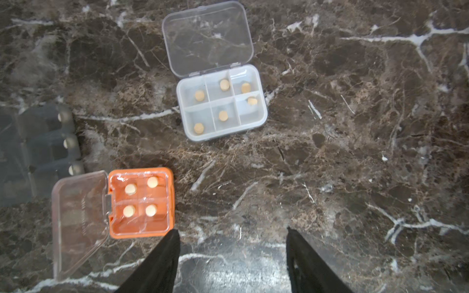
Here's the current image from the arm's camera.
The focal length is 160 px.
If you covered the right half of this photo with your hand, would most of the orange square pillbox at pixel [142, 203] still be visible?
yes
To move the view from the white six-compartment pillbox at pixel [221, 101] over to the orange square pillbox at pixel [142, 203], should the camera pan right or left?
left
